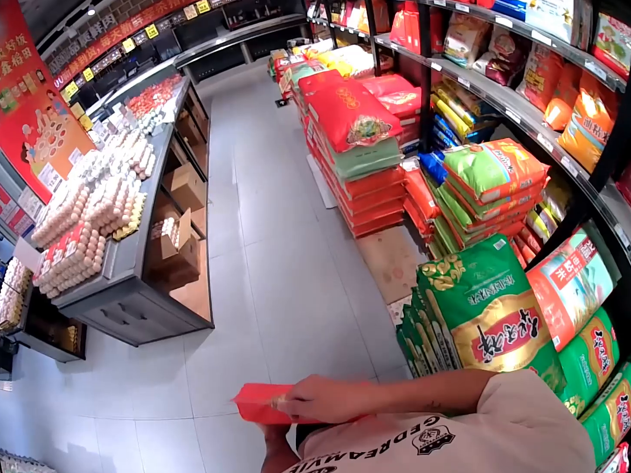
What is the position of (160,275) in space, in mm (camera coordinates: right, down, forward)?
(-1065, 265, 1586)

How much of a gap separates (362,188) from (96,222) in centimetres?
146.3

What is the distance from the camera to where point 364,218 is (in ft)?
5.41

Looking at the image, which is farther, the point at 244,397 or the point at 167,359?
the point at 167,359

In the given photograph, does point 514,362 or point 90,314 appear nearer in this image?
point 514,362

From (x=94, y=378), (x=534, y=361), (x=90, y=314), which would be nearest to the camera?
(x=534, y=361)

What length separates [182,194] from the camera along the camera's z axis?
6.611 ft

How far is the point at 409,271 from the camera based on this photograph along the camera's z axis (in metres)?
1.55

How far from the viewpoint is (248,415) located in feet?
1.26

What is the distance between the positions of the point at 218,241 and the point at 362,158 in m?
1.31

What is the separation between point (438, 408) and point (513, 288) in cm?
57.7

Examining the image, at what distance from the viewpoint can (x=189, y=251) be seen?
5.603 feet

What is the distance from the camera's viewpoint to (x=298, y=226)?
6.286 ft

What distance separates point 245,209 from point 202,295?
805 mm

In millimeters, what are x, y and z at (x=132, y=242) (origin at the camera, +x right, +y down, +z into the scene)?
(-901, 23, 1083)

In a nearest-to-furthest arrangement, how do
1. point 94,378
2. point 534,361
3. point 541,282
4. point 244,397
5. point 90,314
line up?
point 244,397 → point 534,361 → point 541,282 → point 90,314 → point 94,378

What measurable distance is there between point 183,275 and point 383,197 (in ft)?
4.65

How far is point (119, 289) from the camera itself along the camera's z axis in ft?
3.41

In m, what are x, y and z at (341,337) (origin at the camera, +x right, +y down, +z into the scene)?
(0.148, 0.569, 1.418)

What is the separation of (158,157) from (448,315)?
1.82 metres

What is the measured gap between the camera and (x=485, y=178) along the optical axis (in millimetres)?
851

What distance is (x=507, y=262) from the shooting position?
0.73 meters

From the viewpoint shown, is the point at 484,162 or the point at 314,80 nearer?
the point at 484,162
